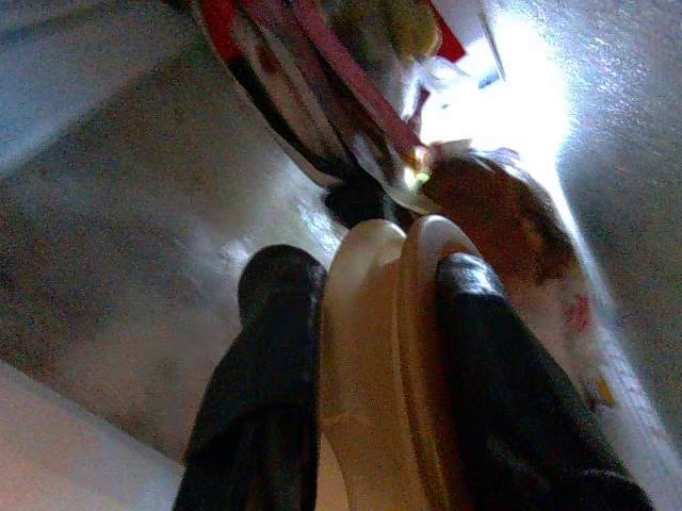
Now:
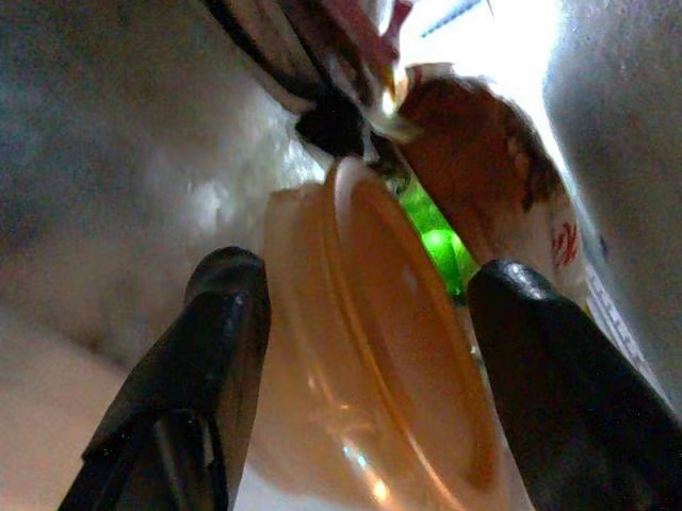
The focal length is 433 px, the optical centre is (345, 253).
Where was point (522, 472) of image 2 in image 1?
on the gripper
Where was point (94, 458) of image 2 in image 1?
on the gripper
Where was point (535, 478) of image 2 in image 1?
on the gripper
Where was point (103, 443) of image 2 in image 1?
on the gripper
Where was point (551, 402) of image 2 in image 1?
on the gripper
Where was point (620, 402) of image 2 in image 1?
on the gripper
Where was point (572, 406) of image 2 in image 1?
on the gripper
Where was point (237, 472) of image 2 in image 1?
on the gripper
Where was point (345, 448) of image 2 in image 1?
out of view
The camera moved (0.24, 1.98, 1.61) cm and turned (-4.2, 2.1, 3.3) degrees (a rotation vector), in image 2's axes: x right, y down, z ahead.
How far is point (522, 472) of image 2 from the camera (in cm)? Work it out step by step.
Match in image 1: it moves with the camera, so can't triangulate
Depth by eye ≈ 7.5 cm
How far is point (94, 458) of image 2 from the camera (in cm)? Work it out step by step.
Match in image 1: it moves with the camera, so can't triangulate
Depth by eye ≈ 5.6 cm
